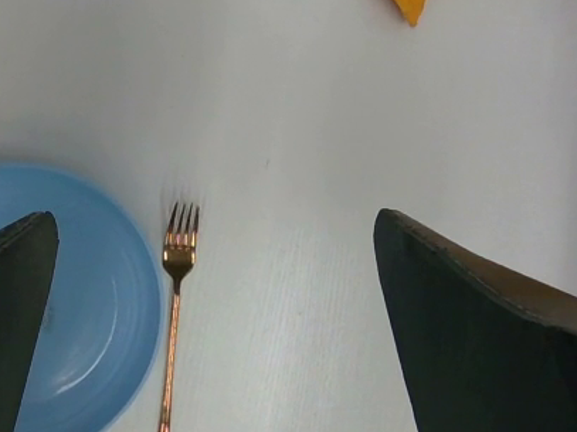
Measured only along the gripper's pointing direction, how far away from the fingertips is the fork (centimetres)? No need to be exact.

13 cm.

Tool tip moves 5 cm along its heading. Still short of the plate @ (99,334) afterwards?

Yes.

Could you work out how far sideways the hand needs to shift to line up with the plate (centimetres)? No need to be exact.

8 cm left.

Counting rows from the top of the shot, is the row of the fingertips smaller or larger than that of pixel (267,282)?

Smaller.

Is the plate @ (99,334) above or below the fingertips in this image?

Below.

